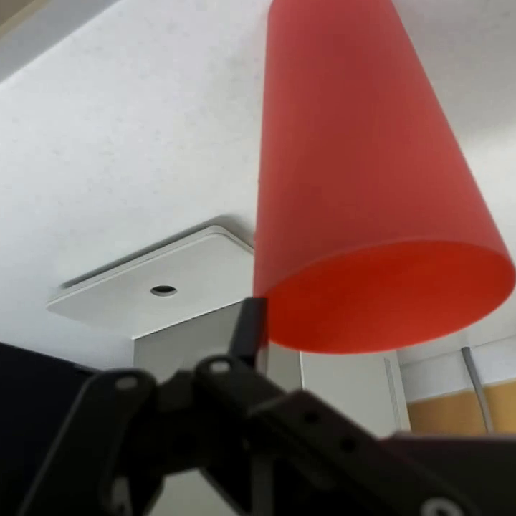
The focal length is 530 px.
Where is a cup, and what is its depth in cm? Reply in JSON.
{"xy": [352, 158], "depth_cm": 15.6}
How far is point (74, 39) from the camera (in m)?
0.244
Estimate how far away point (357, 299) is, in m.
0.211
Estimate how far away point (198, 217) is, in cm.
37.5
